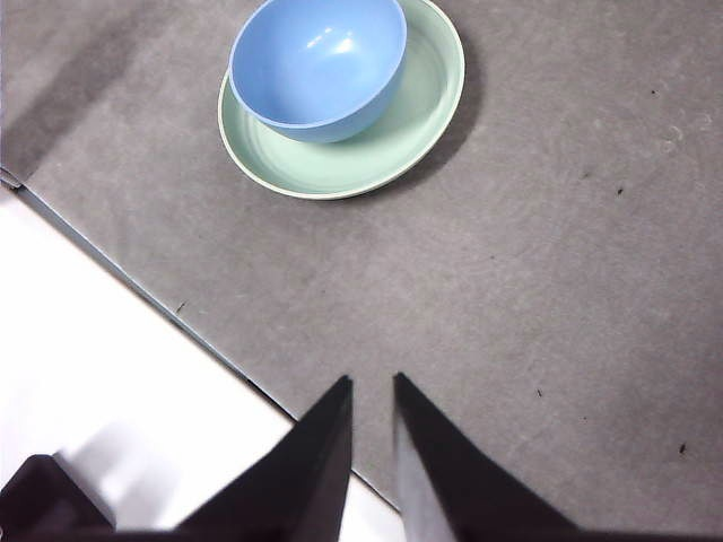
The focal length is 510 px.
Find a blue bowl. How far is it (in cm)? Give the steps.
Pixel: (314, 62)
Edge pixels: (229, 71), (401, 71)
Size in the image = 401 - 229 = 172 px
Physical size ≈ 13.1 cm
Distance from the camera = focal length × physical size / size in the image = 510 × 13.1 / 172 = 38.8 cm
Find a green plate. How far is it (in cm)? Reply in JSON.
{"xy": [347, 168], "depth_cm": 39.1}
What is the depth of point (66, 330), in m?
0.404
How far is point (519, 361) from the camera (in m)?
0.324
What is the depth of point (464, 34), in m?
0.413
